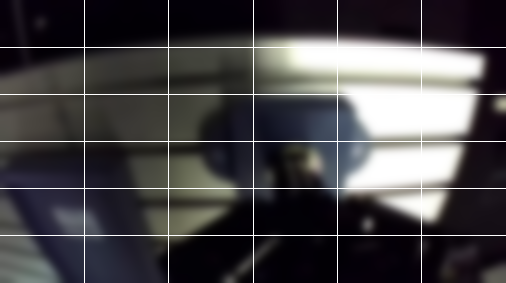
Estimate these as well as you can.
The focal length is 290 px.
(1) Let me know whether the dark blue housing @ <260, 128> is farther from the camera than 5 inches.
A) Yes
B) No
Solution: A) Yes
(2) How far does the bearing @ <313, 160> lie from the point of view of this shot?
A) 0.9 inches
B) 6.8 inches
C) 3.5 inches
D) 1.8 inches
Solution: B) 6.8 inches
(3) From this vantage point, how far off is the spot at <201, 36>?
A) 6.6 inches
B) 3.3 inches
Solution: A) 6.6 inches
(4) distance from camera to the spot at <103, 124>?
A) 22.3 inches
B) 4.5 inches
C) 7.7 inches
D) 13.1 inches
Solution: C) 7.7 inches
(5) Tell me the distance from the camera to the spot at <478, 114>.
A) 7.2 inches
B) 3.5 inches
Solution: A) 7.2 inches
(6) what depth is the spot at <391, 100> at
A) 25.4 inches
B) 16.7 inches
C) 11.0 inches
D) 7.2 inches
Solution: D) 7.2 inches
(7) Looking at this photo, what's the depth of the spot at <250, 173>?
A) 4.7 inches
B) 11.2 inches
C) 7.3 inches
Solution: C) 7.3 inches
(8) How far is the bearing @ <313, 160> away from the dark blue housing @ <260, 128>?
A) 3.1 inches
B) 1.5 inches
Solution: B) 1.5 inches
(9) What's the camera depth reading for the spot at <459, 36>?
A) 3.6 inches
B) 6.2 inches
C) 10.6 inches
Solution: B) 6.2 inches
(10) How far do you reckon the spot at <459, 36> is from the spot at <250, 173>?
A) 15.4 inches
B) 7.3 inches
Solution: B) 7.3 inches
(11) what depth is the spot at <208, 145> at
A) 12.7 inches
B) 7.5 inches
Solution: B) 7.5 inches
